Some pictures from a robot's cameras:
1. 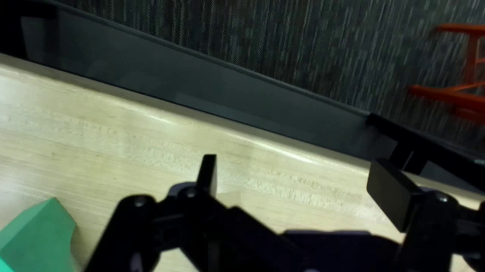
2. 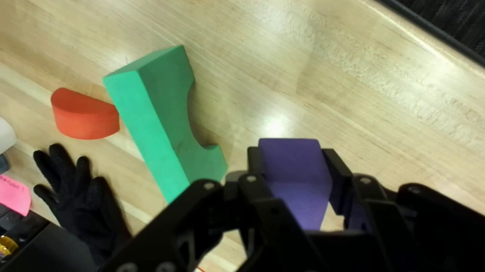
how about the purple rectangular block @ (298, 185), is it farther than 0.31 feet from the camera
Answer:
yep
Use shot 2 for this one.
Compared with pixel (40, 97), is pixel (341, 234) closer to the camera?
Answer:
yep
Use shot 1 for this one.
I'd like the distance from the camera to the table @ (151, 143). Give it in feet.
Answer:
0.8
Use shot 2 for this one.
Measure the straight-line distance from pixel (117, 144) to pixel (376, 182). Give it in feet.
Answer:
1.1
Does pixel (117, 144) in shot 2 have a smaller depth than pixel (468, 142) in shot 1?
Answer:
yep
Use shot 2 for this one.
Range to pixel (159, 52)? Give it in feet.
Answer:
0.8
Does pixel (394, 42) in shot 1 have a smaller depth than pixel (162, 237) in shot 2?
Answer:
nope
